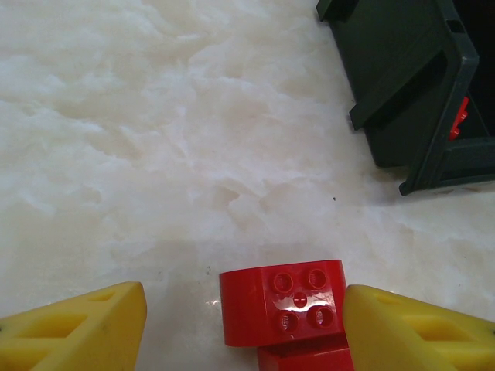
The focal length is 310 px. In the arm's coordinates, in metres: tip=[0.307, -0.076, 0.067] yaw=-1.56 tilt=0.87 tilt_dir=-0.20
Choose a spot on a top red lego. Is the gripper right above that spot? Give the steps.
Top red lego: at (281, 301)
Where the gripper would land: (217, 303)
Gap right in the image: about 0.025 m
Gap up in the image: about 0.001 m
Image right, in the arm's axes = (cos(yaw), sin(yaw)) = (cos(-1.56), sin(-1.56)) = (0.011, -1.000)
Image up, in the arm's axes = (-sin(yaw), cos(yaw)) = (1.000, 0.011)
Move = gap right * image right + gap up * image up = 0.025 * (0.011, -1.000) + 0.001 * (1.000, 0.011) = (0.001, -0.025) m
Goal = tip + move = (0.307, -0.076) + (0.001, -0.025) = (0.308, -0.101) m
Distance to move = sqrt(0.001^2 + (-0.025)^2) = 0.025 m
Lined up (within 0.02 m)? 0.025 >= 0.02, so no
